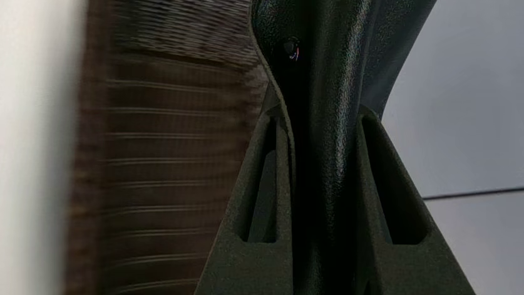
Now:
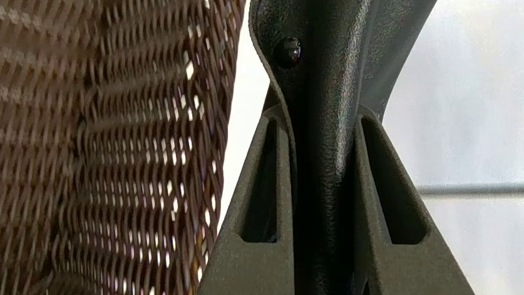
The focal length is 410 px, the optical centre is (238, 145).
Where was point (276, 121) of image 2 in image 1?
on the gripper
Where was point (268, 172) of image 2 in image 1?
on the gripper
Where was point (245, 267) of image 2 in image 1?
on the gripper
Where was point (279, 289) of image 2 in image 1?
on the gripper
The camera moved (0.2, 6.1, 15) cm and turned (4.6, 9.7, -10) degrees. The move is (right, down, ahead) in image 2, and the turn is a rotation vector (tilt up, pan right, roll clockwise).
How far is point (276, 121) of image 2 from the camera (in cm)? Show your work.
Match in image 1: it moves with the camera, so can't triangulate
Estimated depth ≈ 10.8 cm
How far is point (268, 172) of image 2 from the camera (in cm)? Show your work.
Match in image 1: it moves with the camera, so can't triangulate
Estimated depth ≈ 10.3 cm
